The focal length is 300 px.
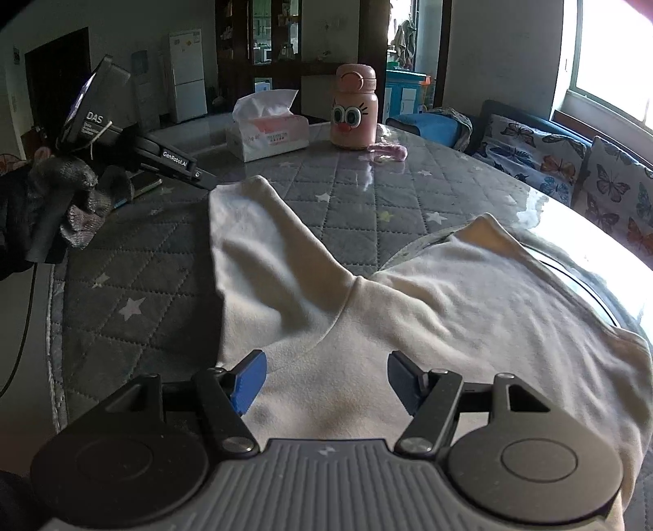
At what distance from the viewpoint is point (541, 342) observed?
7.84 inches

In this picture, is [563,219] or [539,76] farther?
[539,76]

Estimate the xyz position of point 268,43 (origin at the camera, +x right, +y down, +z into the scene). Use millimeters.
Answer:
(-823, -3408, 3281)

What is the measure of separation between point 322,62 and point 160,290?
2857mm

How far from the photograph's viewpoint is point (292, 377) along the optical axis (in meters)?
0.172

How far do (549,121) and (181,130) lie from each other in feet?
13.203

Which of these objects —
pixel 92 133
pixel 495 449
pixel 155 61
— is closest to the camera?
pixel 495 449

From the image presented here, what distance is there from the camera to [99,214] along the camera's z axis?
0.723 ft

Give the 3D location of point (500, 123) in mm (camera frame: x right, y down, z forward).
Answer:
(1010, -924, 1368)

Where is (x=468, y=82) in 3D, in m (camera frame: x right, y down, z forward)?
(0.955, -1.348, 1.545)

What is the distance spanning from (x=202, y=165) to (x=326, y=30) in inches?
108.68

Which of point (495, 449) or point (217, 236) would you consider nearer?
point (495, 449)

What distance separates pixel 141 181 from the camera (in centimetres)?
38.8

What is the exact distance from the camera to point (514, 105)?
138.9 cm

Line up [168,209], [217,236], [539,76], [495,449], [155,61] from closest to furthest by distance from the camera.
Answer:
[495,449], [217,236], [168,209], [539,76], [155,61]

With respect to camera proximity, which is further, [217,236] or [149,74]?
[149,74]

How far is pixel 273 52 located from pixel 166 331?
3671 millimetres

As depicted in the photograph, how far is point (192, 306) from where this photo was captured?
22.2 centimetres

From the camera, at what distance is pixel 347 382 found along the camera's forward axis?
0.568 feet

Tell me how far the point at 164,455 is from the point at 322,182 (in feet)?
1.243

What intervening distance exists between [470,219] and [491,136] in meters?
1.540

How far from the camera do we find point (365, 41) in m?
1.973

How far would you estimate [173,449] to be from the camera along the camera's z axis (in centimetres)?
5.0
